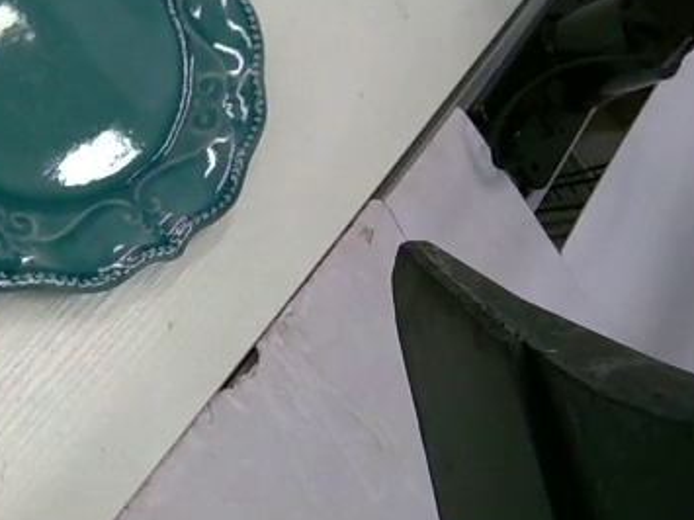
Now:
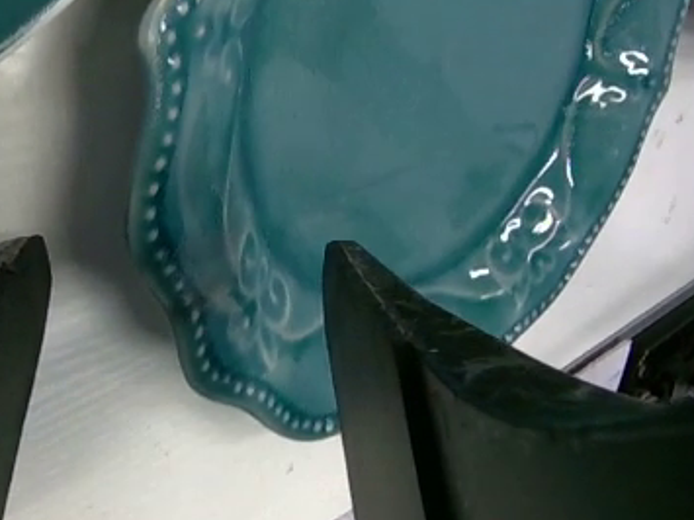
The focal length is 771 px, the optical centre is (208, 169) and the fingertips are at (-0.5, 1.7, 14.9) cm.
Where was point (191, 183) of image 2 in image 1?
out of view
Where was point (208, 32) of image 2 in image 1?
out of view
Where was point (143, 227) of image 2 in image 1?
out of view
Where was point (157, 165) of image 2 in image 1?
out of view
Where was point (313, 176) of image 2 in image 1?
[3, 154]
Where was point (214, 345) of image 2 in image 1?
out of view
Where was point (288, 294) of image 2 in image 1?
[34, 220]
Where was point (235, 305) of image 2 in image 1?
out of view
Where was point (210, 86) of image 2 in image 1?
out of view
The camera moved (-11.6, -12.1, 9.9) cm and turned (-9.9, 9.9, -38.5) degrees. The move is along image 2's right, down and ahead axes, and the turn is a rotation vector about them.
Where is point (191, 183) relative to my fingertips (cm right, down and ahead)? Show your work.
Match in image 1: out of view, so can't triangulate
Estimated depth ≈ 14.2 cm
Right of the camera = (x − centre x) × depth ÷ focal length = (191 − 208) × 14.2 ÷ 771 = -0.3 cm
Down from the camera = (y − centre y) × depth ÷ focal length = (183 − 169) × 14.2 ÷ 771 = 0.3 cm
Offset = (right, down, depth) − fingertips = (-0.3, 0.3, 14.2) − (-0.5, 1.7, 14.9) = (0.2, -1.4, -0.7) cm
Would closing now pinch that exact spot? maybe
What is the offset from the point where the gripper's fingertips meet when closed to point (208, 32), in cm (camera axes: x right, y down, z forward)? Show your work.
Match in image 1: out of view, so can't triangulate
Estimated depth ≈ 13.2 cm
Right of the camera = (x − centre x) × depth ÷ focal length = (208 − 208) × 13.2 ÷ 771 = 0.0 cm
Down from the camera = (y − centre y) × depth ÷ focal length = (32 − 169) × 13.2 ÷ 771 = -2.3 cm
Offset = (right, down, depth) − fingertips = (0.0, -2.3, 13.2) − (-0.5, 1.7, 14.9) = (0.5, -4.0, -1.7) cm
Would closing now pinch that exact spot? no
